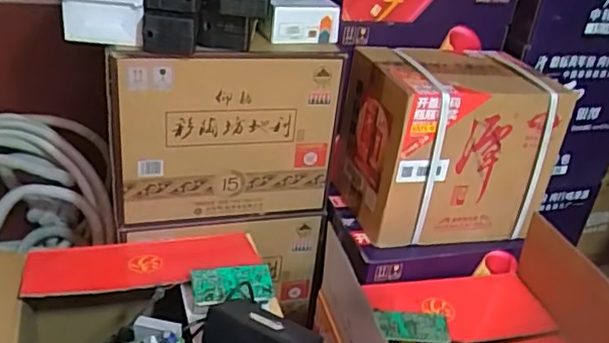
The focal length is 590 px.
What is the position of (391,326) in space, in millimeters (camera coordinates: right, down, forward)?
(124, 220, 834)

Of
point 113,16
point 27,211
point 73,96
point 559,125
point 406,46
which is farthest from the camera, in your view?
point 27,211

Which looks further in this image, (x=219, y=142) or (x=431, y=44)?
(x=431, y=44)

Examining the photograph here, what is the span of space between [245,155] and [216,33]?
0.214m

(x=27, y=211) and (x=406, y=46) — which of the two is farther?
(x=27, y=211)

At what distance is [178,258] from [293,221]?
0.225m

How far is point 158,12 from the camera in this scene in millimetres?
870

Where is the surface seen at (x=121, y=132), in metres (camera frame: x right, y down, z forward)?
(-0.296, -0.063, 0.951)

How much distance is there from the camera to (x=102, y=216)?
4.295 feet

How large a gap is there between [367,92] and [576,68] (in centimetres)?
45.4

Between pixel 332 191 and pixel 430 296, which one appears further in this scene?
pixel 332 191

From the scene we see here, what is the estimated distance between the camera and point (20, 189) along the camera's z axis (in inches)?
49.18

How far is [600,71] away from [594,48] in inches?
2.33

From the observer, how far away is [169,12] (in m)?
0.866

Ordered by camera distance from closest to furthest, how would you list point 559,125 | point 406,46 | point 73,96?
point 559,125 < point 406,46 < point 73,96

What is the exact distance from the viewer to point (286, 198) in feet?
3.602

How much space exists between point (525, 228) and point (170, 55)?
685mm

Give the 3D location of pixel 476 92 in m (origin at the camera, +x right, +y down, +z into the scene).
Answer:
(0.268, -0.124, 0.917)

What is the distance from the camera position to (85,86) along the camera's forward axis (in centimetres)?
116.7

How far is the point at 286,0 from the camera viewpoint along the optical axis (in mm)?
1027

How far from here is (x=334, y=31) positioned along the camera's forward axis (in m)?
1.025

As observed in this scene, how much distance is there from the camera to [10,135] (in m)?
1.240

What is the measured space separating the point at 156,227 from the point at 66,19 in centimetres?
37.8
